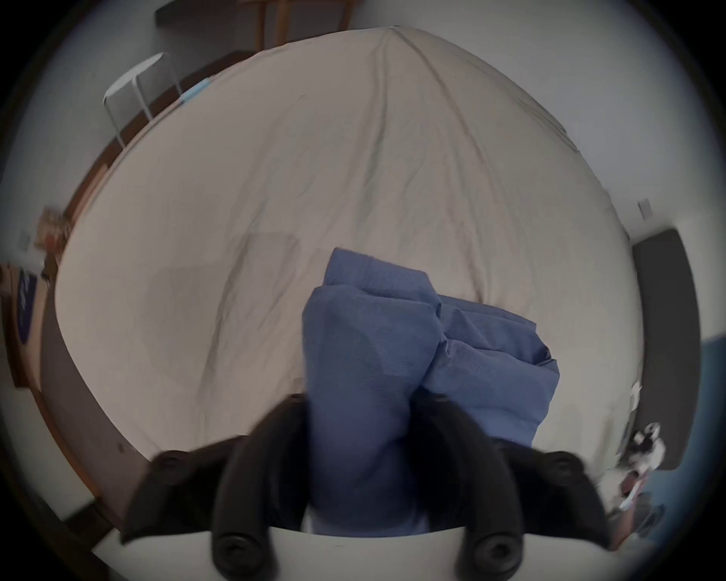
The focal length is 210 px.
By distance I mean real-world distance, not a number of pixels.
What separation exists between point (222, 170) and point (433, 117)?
0.854 ft

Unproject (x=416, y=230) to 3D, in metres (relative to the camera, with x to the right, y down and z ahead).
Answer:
(0.042, -0.048, 0.162)

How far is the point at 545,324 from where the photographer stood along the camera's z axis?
0.19 metres

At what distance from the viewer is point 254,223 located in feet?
0.41

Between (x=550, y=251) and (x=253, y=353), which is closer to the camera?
(x=253, y=353)

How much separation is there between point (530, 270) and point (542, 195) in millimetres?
179

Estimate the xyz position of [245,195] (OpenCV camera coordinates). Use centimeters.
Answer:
(-8.5, -7.0, 13.1)

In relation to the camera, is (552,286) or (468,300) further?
(552,286)

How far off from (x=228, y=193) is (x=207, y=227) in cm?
3.0

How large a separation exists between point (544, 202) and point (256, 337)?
0.42m

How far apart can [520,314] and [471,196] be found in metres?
0.13

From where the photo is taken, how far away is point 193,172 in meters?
0.12

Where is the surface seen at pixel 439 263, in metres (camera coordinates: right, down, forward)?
(0.060, -0.022, 0.161)

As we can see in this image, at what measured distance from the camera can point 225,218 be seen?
0.12 metres

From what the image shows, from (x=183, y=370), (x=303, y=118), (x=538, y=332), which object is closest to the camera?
(x=183, y=370)

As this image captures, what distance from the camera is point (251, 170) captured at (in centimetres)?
13.6

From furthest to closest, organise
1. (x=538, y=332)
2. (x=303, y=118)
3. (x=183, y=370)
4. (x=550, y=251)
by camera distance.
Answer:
(x=550, y=251) > (x=538, y=332) > (x=303, y=118) > (x=183, y=370)

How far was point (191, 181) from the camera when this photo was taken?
0.12 metres

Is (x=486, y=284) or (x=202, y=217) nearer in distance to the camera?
(x=202, y=217)

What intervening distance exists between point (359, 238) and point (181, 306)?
0.13 meters

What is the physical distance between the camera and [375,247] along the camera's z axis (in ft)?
0.48

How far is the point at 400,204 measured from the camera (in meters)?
0.16

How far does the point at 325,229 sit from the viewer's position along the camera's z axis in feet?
0.45
